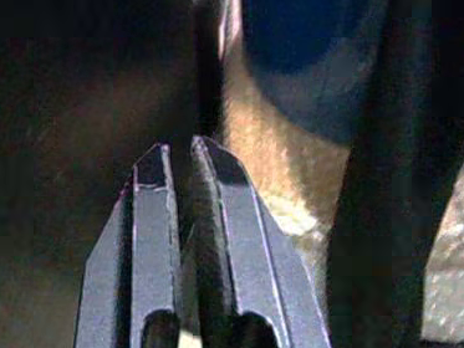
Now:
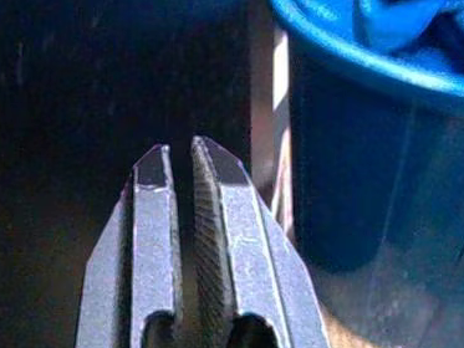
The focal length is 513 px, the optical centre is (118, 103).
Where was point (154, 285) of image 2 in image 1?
on the gripper
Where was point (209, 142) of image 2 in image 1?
on the gripper
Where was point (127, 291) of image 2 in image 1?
on the gripper
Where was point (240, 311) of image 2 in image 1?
on the gripper
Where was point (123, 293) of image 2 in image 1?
on the gripper
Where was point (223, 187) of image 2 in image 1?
on the gripper
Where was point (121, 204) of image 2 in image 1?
on the gripper
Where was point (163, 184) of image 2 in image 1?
on the gripper
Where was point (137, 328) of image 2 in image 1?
on the gripper
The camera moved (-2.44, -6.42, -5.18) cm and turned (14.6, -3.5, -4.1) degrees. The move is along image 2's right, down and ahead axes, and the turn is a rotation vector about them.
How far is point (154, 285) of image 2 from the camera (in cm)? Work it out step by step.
In image 1: it moves with the camera, so can't triangulate
Estimated depth ~ 7.2 cm
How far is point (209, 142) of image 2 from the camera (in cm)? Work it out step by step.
In image 1: it moves with the camera, so can't triangulate
Estimated depth ~ 10.4 cm
